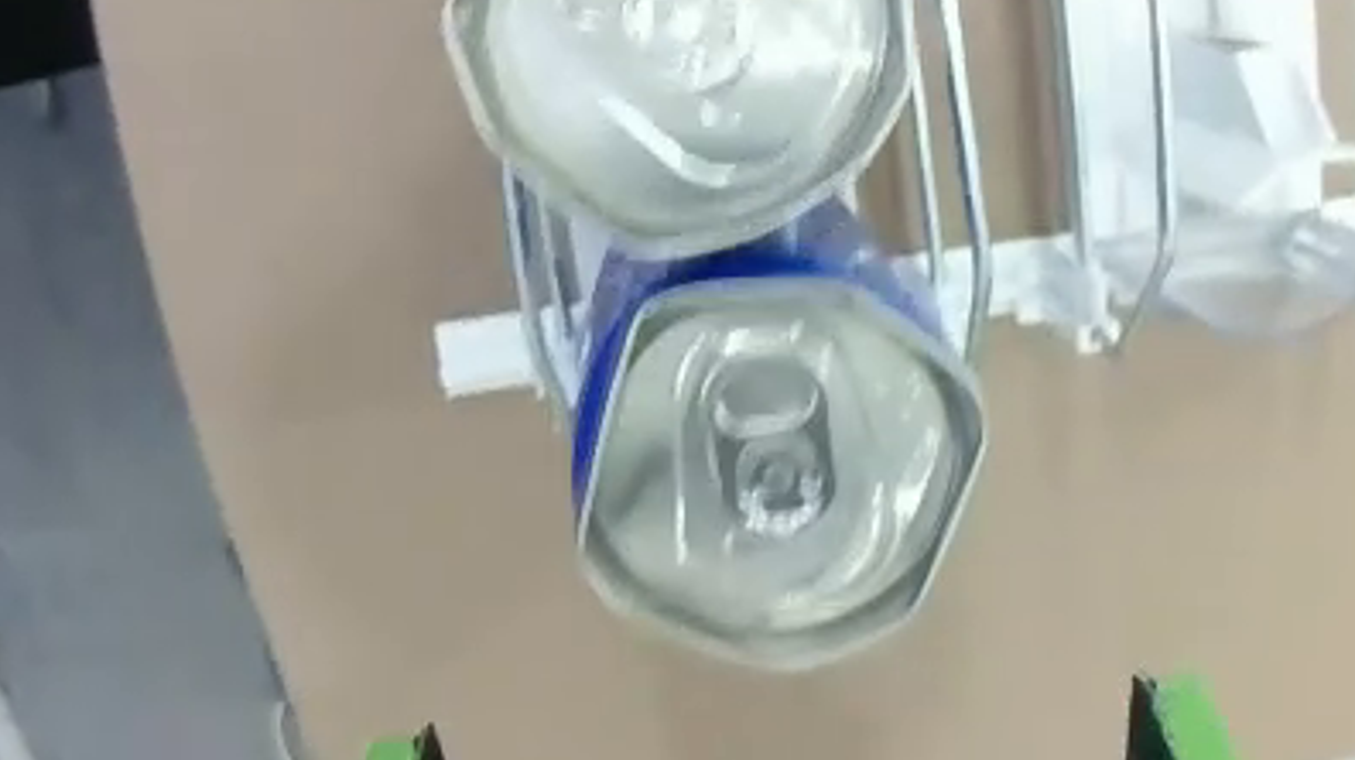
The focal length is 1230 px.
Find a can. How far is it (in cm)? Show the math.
Pixel: (778, 402)
Endpoints: (572, 493), (975, 397)
Size in the image = sqrt((975 - 572)^2 + (493 - 397)^2) = 414 px
True size ≈ 5.1 cm
Depth = focal length * true size / size in the image = 1230 * 5.1 / 414 = 15.2 cm
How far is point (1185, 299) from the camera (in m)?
0.266
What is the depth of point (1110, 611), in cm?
32.1
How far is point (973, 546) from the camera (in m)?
0.312
